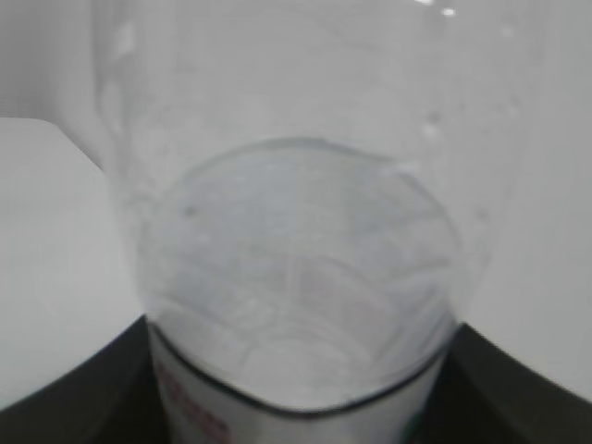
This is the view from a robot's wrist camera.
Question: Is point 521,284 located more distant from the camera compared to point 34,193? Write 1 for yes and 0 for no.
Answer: 0

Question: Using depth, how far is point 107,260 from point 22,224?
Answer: 0.115 m.

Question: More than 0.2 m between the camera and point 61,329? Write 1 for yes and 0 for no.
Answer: 1

